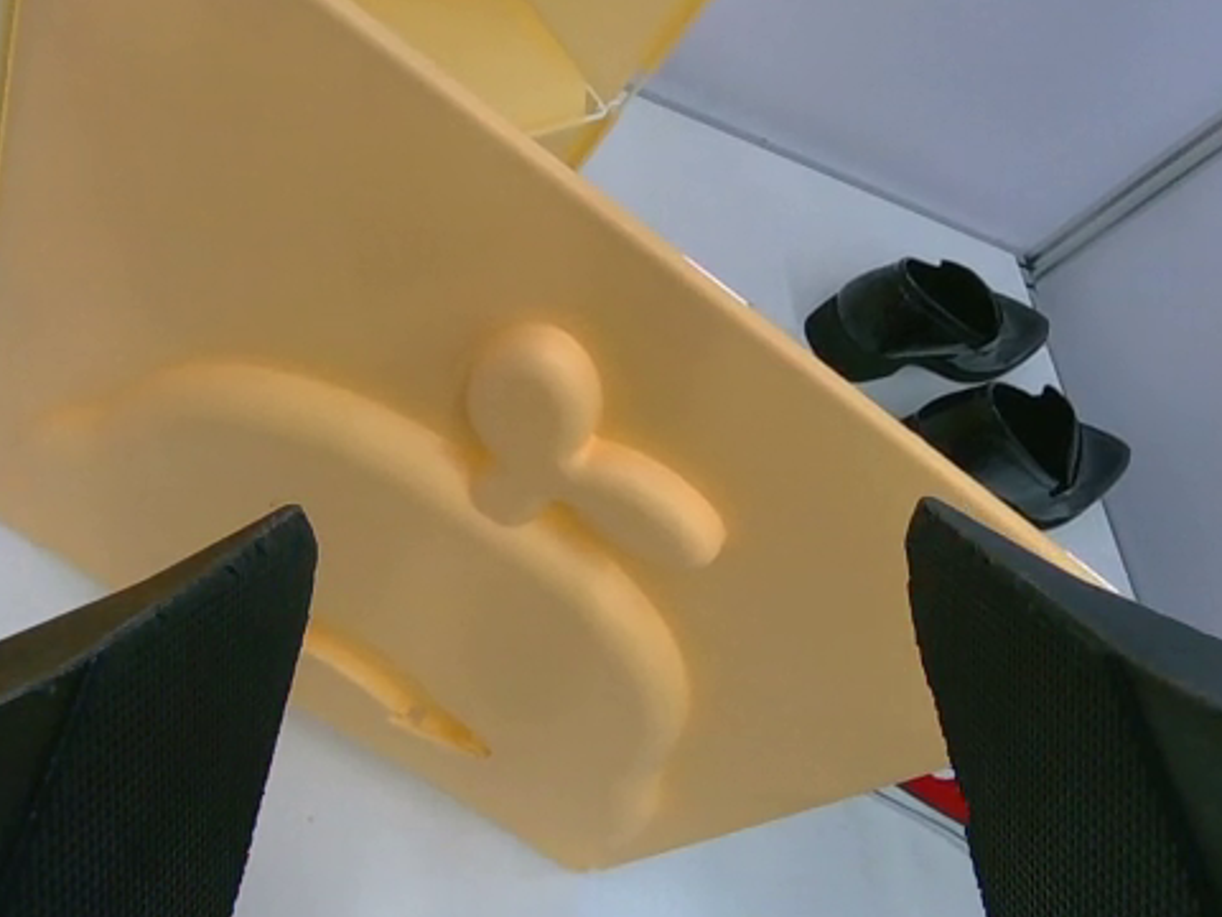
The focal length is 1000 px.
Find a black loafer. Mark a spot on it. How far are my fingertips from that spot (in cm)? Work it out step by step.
Where the fingertips would meet: pixel (601, 518), depth ≈ 14.9 cm
Black loafer: pixel (912, 312), depth ≈ 78.5 cm
Ahead = object depth − fingertip depth = 78.5 − 14.9 = 63.6 cm
Right of the fingertips ≈ 23.8 cm
Down from the fingertips ≈ -8.3 cm
Total distance = √(ahead² + right² + down²) = √(63.6² + 23.8² + (-8.3)²) = 68.4 cm
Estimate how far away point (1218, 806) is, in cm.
6.4
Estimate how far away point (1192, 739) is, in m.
0.067
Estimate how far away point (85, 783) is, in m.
0.092
